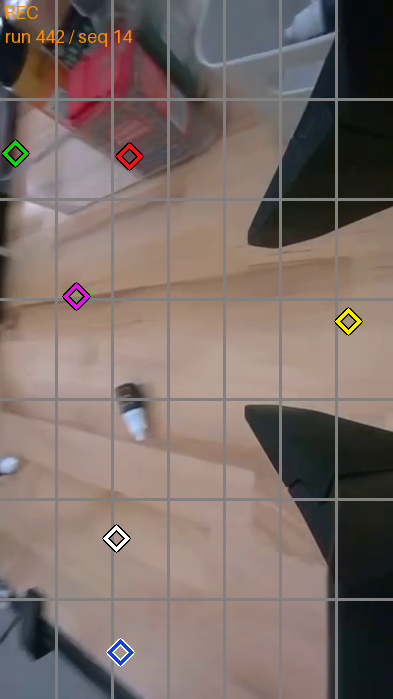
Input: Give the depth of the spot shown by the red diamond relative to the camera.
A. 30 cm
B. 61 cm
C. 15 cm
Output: A.
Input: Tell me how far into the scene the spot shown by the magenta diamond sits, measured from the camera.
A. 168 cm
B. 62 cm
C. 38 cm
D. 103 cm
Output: C.
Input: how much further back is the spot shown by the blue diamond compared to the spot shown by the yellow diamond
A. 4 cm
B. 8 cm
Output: B.
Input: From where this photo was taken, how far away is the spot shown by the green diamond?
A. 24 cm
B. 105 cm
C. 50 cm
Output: C.
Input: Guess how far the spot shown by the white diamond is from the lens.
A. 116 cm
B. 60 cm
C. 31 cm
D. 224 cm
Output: C.
